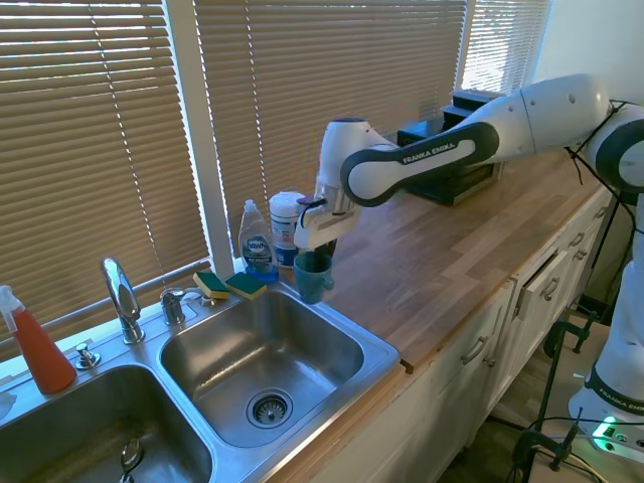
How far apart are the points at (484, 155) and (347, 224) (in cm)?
35.1
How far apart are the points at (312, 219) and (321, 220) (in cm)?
2.8
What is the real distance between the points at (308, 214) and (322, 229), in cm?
5.5
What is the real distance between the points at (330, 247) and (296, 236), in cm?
11.3
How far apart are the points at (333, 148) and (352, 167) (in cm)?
10.2
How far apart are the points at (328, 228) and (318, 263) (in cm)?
10.7
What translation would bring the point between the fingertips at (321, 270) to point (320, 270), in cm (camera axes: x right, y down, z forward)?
-0.2, -0.1, -1.0
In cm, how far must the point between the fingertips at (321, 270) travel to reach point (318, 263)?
2.4
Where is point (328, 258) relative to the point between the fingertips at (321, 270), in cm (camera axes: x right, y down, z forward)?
1.6, -2.9, -2.1
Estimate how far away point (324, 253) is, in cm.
89.3
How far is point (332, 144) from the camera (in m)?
0.776
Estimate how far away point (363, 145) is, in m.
0.774
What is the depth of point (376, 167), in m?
0.675
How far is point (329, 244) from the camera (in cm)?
89.2
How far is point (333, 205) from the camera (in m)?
0.819
